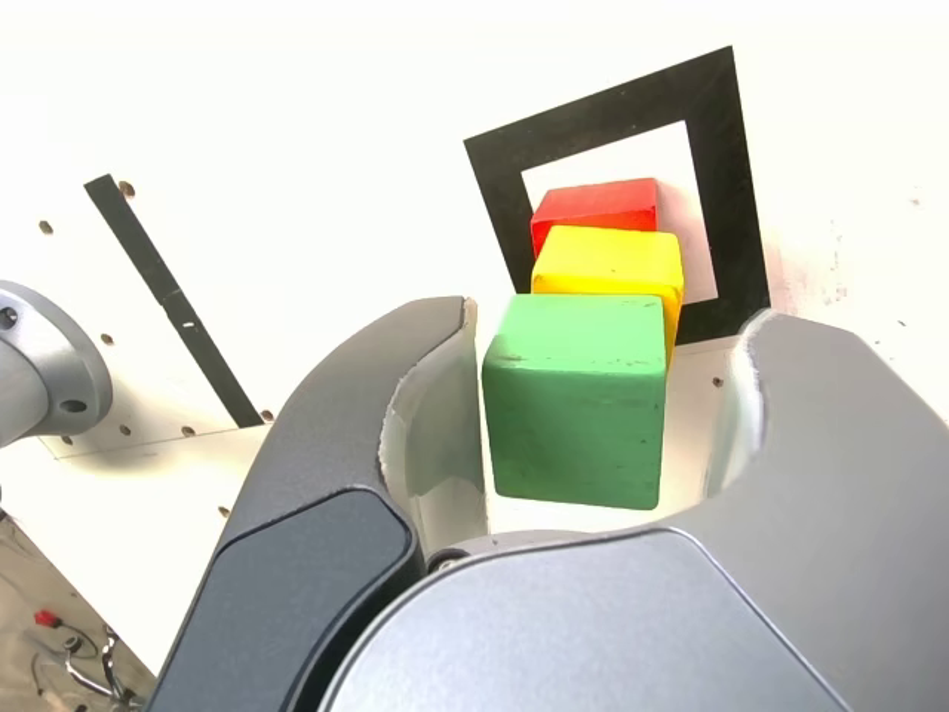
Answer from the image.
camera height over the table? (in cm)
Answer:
23 cm
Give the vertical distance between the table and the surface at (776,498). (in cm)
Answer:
17 cm
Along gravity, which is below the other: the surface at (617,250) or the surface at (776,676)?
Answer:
The surface at (617,250)
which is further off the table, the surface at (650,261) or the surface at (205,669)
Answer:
The surface at (205,669)
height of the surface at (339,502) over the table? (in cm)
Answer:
18 cm
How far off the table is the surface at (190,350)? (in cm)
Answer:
0 cm
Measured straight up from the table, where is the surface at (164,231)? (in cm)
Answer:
0 cm
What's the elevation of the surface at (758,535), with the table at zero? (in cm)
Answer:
18 cm
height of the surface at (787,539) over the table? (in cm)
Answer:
18 cm
